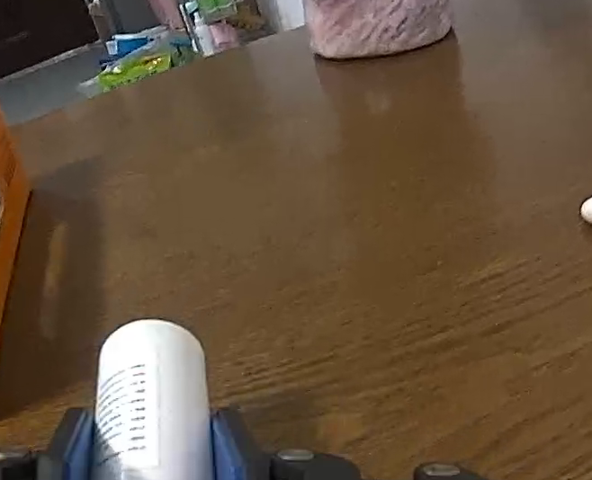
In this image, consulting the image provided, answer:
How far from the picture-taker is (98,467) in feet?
0.394

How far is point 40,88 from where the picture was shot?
3.755 meters

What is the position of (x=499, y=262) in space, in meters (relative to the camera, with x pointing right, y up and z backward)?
(0.073, -0.007, -0.232)

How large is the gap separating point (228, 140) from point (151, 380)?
0.851ft

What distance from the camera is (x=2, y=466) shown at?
0.289 feet

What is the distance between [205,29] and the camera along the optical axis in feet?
6.234

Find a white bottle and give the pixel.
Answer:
[150,410]

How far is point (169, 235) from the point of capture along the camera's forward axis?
1.001ft

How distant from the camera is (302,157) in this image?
1.115ft

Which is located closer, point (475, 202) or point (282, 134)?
point (475, 202)

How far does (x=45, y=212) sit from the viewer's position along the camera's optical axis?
1.191 feet

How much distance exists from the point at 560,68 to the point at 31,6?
456.2cm

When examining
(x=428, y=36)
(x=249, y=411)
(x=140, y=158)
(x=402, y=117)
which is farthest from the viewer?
(x=428, y=36)

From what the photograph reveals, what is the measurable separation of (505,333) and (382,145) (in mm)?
149

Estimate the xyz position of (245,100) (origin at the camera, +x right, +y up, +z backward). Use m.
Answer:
(-0.032, 0.092, -0.437)

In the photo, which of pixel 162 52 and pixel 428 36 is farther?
pixel 162 52

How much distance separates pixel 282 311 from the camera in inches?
9.38
